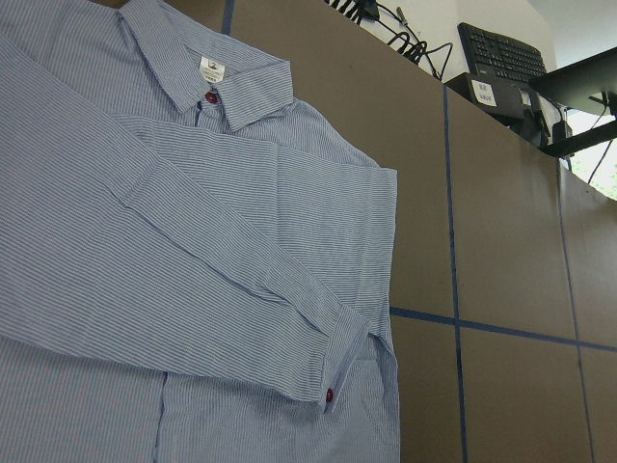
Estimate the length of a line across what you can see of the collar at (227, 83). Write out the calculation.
True span ≈ 15.8 cm
Opposite edges: (136, 40), (279, 108)
Span in the image = sqrt((279 - 136)^2 + (108 - 40)^2) = 158 px
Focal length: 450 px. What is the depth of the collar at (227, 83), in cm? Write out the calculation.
Depth = focal length * true span / span in the image = 450 * 15.8 / 158 = 45.0 cm
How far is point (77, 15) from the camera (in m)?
0.384
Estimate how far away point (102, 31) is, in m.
0.392
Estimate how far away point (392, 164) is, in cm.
62.2
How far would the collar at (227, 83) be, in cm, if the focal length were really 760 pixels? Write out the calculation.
Depth = focal length * true span / span in the image = 760 * 15.8 / 158 = 76.0 cm
